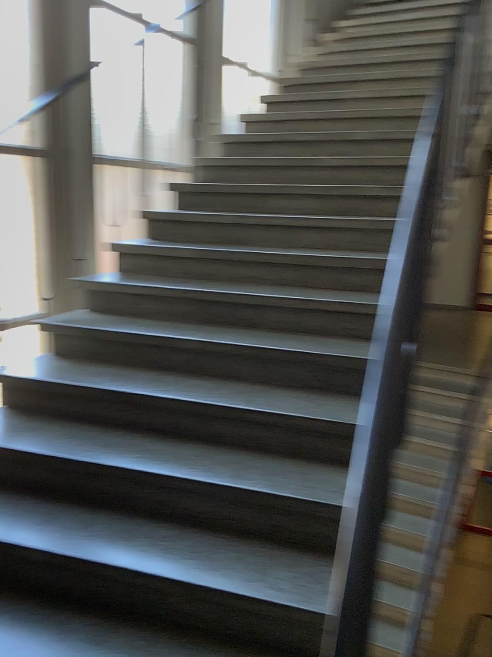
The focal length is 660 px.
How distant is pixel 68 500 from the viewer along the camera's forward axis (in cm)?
226

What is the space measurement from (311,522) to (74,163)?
2.30 meters

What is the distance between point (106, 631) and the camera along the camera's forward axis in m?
1.81

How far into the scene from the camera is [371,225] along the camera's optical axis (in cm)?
324

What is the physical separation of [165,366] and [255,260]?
78 cm

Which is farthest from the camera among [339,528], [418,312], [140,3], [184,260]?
[140,3]

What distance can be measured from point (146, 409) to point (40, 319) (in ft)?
2.43

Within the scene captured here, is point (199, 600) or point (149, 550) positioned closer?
point (199, 600)

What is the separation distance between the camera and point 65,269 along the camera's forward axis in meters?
3.72

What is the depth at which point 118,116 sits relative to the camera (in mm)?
4392

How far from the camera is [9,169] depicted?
3.19 m

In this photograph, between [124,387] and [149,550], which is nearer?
[149,550]

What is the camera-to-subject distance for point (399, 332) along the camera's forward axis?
217 cm

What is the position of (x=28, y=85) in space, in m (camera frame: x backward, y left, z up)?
(-3.44, 1.13, 1.26)

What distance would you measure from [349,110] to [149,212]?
159cm

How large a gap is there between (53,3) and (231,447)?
256 centimetres

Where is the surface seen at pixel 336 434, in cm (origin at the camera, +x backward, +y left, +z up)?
(-226, -31, -36)

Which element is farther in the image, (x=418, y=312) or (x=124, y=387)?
(x=124, y=387)

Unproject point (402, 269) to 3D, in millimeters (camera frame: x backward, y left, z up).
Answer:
(-2462, -574, 217)

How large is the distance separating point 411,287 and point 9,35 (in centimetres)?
249

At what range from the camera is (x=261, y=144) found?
4.31 metres

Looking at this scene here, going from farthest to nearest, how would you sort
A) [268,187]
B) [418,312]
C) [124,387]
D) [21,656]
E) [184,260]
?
1. [268,187]
2. [184,260]
3. [124,387]
4. [418,312]
5. [21,656]

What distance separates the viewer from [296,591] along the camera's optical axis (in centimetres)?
175
